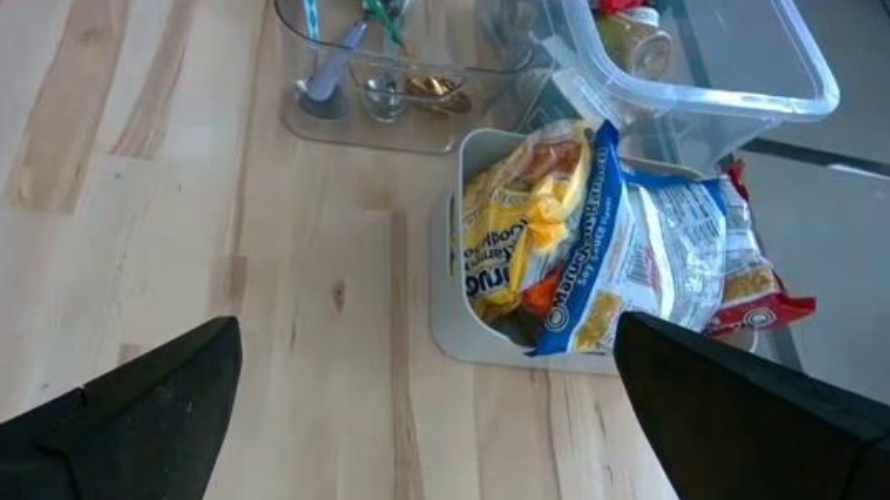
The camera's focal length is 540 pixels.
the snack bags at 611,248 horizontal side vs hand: right
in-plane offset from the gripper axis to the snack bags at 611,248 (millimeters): right by 109, down by 44
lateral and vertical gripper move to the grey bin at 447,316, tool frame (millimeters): right by 25, down by 100
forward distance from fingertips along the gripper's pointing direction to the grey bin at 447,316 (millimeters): 207
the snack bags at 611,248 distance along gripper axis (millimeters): 178
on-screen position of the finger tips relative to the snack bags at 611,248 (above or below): below
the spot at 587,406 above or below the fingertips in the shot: below
